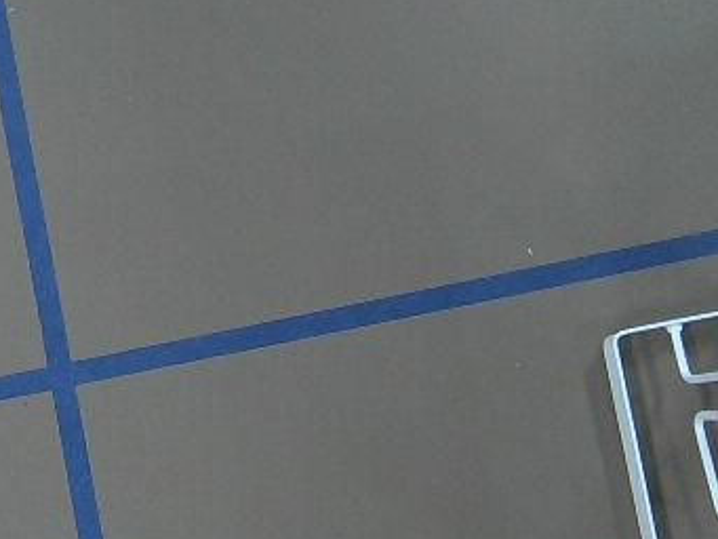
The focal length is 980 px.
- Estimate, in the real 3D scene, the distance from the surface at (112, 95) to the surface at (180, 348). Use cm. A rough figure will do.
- 11 centimeters
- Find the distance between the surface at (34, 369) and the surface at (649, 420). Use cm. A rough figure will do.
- 25 centimeters
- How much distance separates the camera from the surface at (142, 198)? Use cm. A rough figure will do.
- 41 centimeters
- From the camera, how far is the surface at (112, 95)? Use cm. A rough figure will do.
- 42 centimeters
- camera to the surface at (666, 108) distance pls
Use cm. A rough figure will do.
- 43 centimeters
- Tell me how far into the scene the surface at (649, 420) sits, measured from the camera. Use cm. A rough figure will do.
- 40 centimeters
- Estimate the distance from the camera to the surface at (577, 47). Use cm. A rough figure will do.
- 43 centimeters
